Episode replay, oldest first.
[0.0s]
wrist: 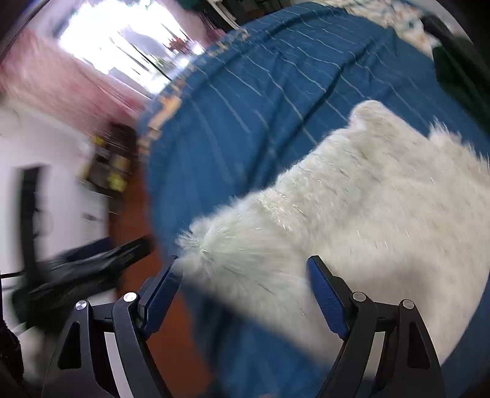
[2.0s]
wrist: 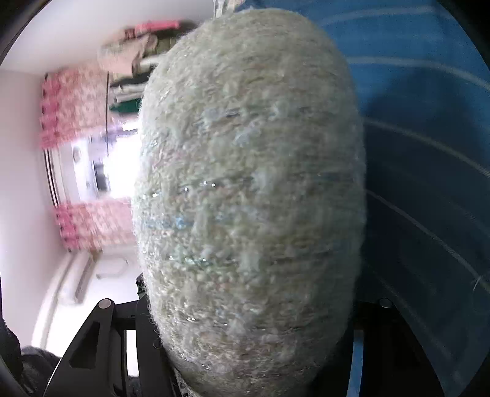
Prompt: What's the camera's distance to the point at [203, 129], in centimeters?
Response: roughly 5 cm

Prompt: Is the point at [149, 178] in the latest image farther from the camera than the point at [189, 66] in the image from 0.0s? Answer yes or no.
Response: no

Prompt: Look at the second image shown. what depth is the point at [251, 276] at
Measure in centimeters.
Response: roughly 5 cm

